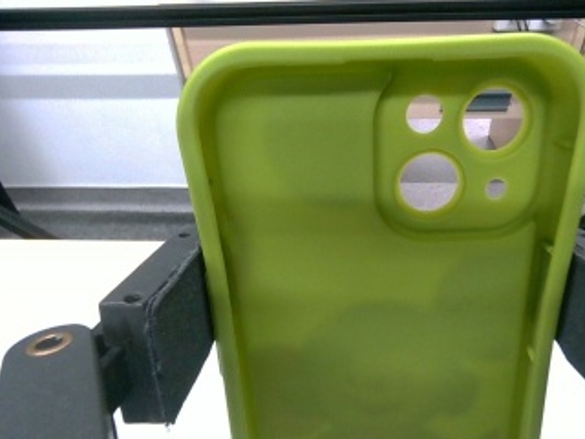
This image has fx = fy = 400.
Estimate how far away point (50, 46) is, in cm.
118.5
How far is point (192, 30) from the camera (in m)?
1.167
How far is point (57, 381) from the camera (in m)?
0.050
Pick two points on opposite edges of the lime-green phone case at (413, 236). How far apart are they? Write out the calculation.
Real size ≈ 7.0 cm
Edges: (202, 236), (574, 236)
Size in the image = 574 − 202 = 372 px
